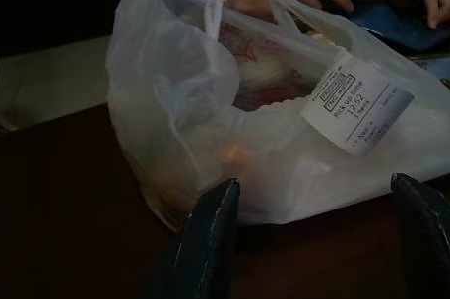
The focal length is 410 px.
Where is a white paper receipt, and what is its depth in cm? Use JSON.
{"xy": [353, 105], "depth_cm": 25.2}
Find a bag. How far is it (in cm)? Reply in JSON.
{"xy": [185, 140], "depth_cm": 25.5}
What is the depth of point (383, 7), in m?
0.560
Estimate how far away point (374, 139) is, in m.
0.261
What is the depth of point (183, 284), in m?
0.069
